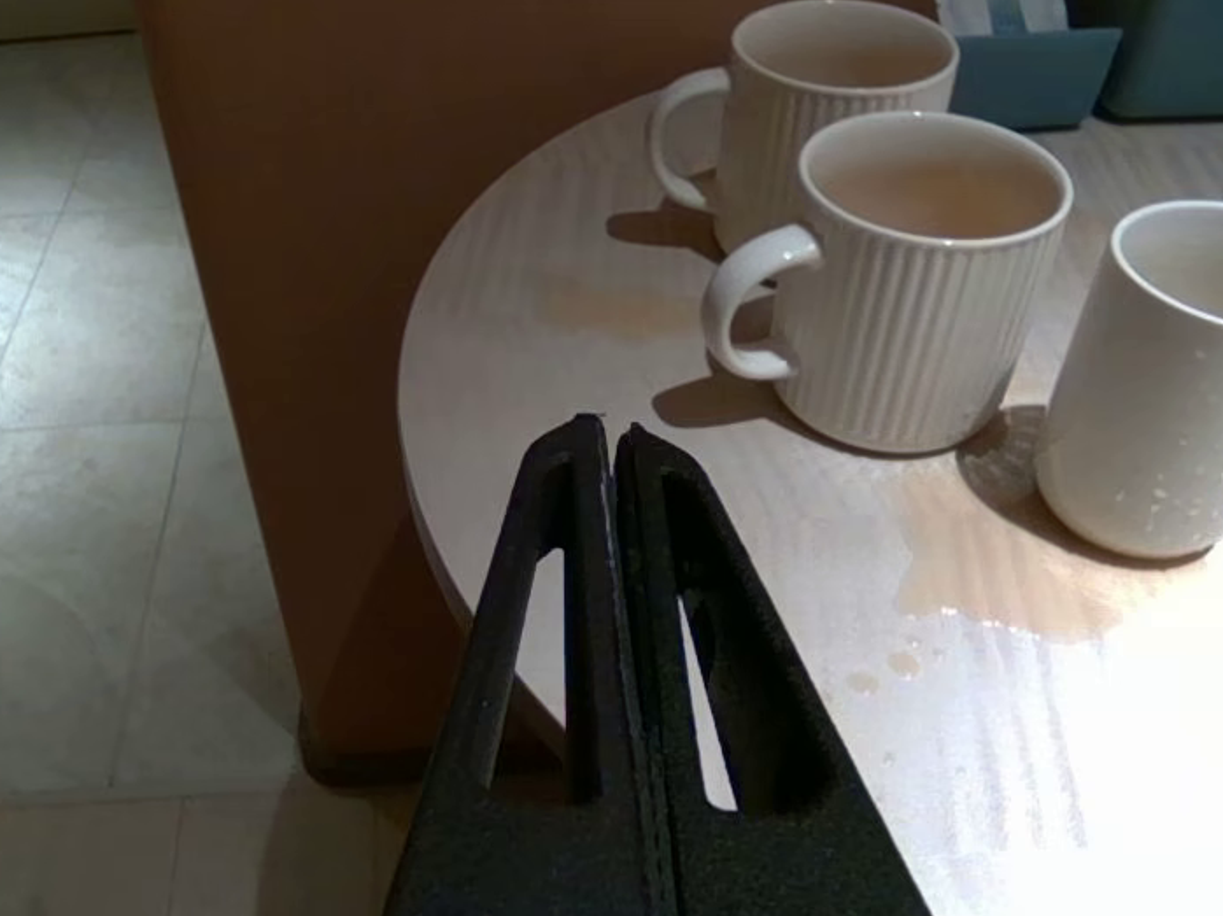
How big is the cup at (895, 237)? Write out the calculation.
Physical size: about 13.1 cm
Opposite edges: (818, 431), (945, 114)
Apparent size = sqrt((945 - 818)^2 + (431 - 114)^2) = 341 px
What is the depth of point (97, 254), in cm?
195.3
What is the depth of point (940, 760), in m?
0.340
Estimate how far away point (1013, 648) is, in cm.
37.1
